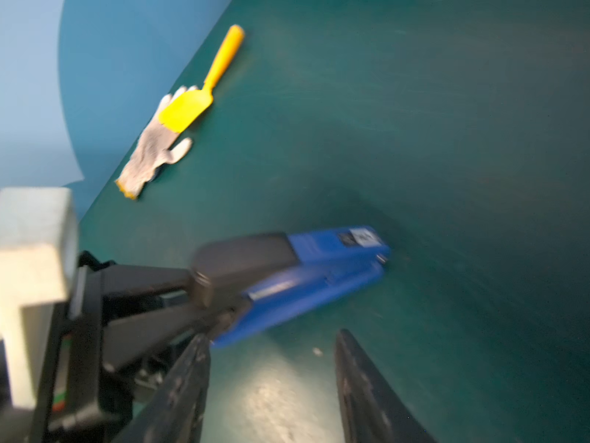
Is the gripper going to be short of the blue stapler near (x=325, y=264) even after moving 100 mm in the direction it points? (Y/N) N
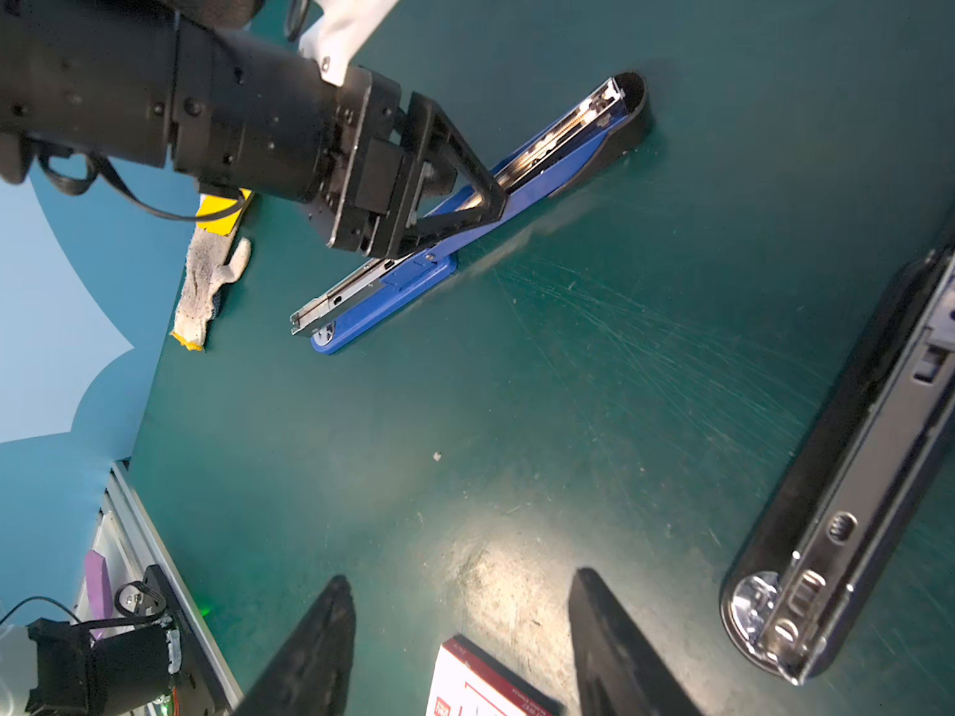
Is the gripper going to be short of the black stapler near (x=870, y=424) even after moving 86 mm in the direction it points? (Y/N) N
